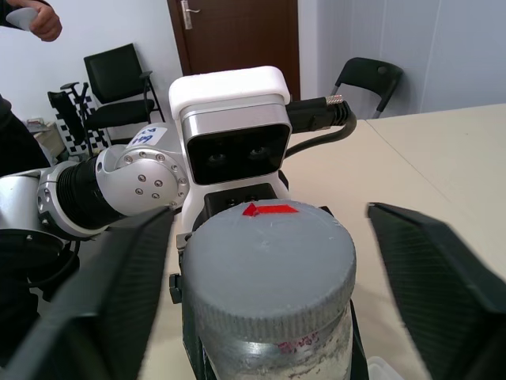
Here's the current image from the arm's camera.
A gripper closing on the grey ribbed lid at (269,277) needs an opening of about 1.8 inches.
